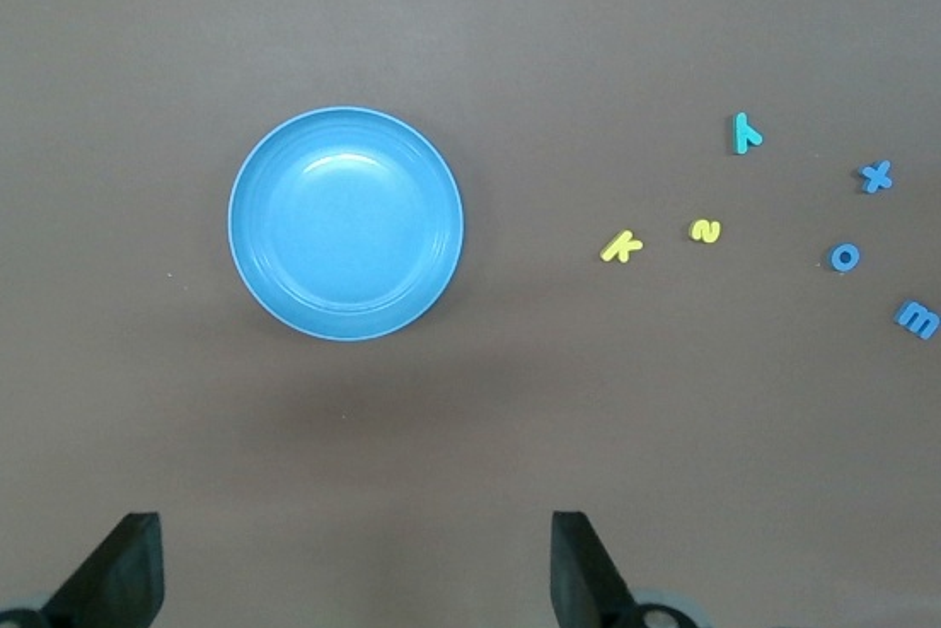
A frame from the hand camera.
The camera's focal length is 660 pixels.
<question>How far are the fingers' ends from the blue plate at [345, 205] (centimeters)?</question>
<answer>42.5</answer>
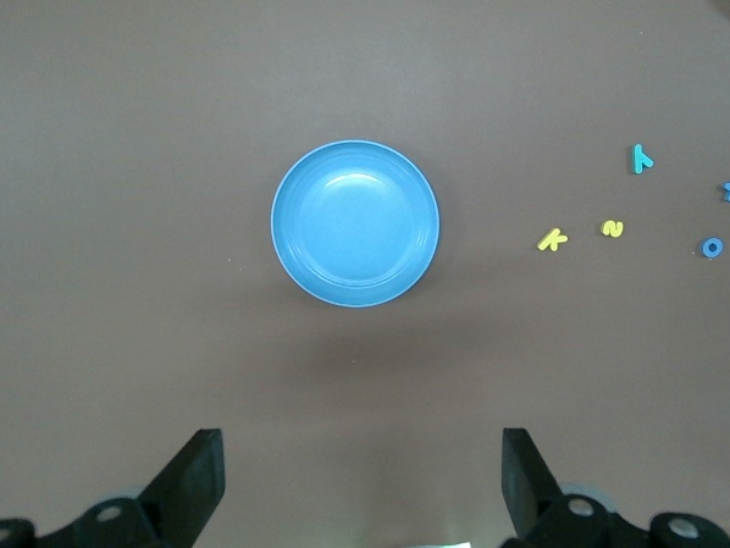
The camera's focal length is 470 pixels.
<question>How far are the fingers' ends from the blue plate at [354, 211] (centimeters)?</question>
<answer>42.5</answer>
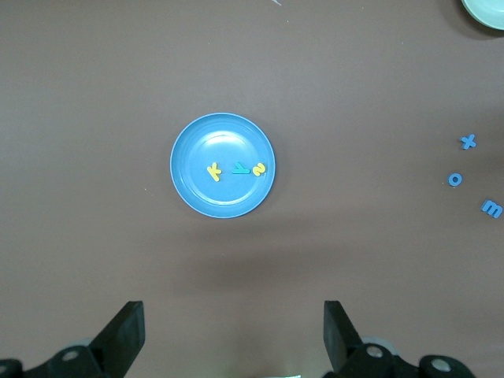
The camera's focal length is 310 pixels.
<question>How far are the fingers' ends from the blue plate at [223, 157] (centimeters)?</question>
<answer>44.4</answer>
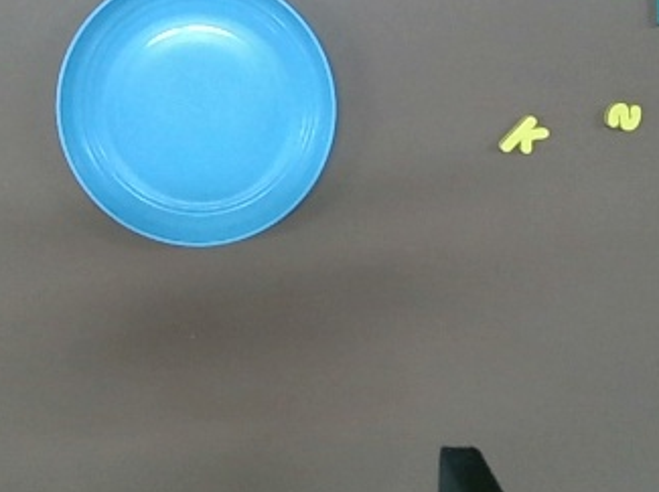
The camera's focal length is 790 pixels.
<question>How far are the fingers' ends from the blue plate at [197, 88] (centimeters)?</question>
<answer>42.5</answer>
